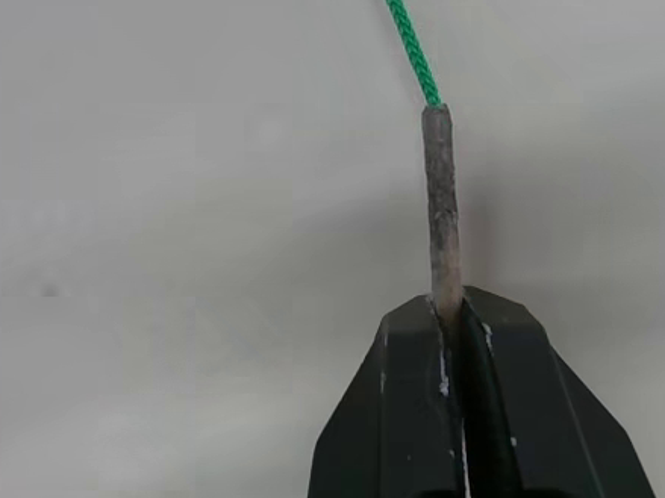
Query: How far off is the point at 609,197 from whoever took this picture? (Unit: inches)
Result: 4.0 inches
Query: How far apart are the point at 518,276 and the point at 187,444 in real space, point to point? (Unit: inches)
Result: 2.7 inches
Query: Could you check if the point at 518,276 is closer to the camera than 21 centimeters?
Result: yes
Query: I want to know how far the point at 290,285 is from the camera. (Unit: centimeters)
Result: 10.8 centimeters
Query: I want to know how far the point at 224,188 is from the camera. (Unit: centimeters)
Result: 10.9 centimeters
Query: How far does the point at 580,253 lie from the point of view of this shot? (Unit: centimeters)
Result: 10.0 centimeters
